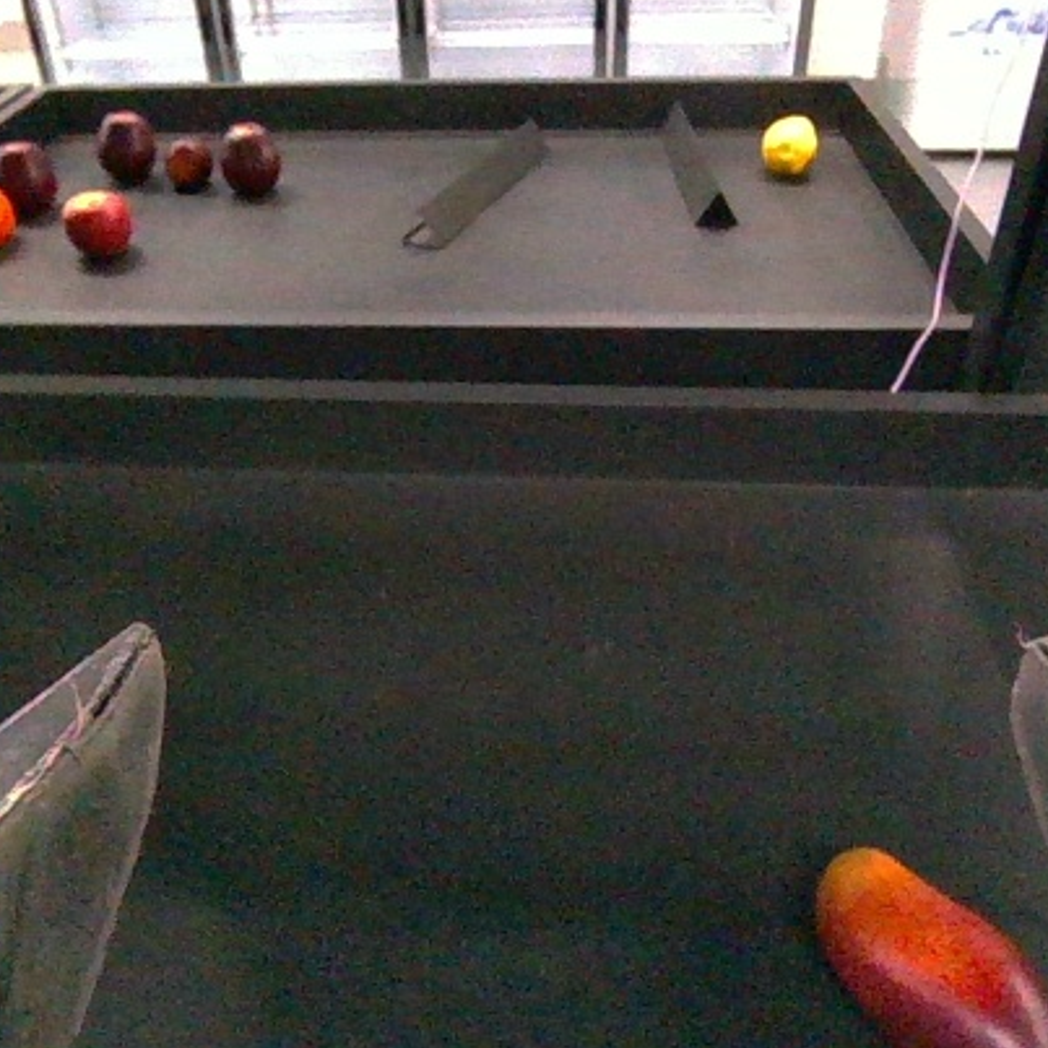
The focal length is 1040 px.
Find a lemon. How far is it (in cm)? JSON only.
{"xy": [791, 144], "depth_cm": 129.9}
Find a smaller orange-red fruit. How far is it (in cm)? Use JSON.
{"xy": [932, 945], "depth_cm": 44.9}
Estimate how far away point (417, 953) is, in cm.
49.6
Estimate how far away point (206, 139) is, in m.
1.44
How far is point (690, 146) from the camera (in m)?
1.33
